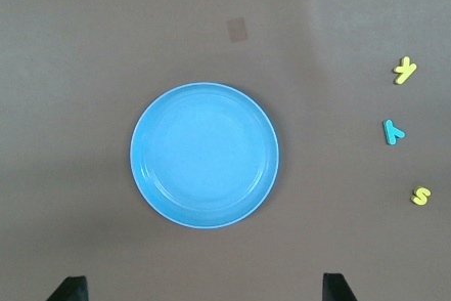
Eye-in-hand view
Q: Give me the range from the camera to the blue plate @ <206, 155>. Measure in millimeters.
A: approximately 548 millimeters
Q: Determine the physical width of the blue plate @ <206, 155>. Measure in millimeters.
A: approximately 199 millimeters
